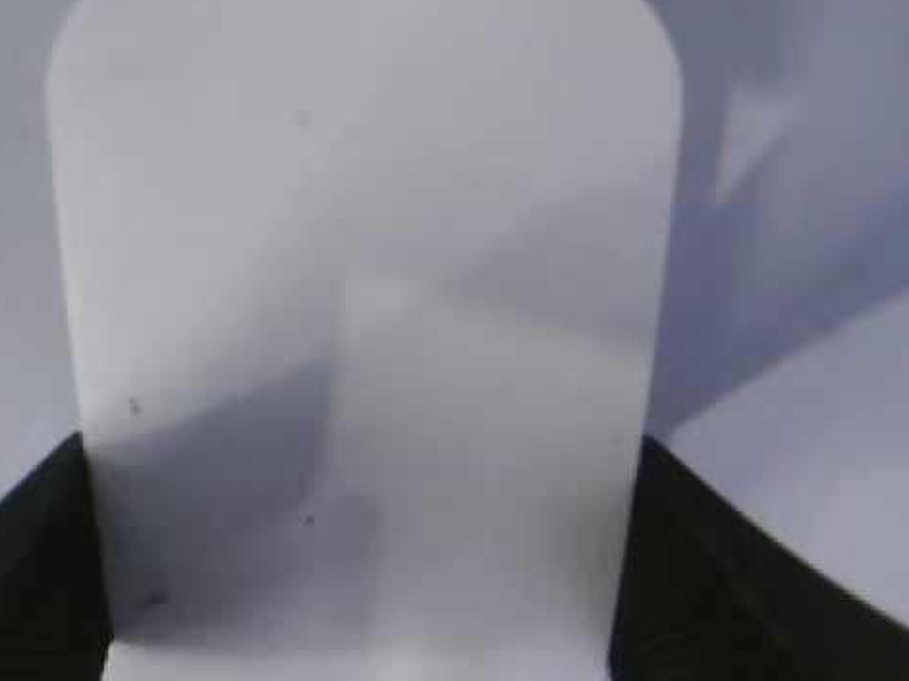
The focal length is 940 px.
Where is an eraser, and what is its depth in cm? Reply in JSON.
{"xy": [361, 249], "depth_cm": 9.8}
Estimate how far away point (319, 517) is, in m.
0.108
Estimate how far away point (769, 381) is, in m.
0.150
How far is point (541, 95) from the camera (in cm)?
9.4
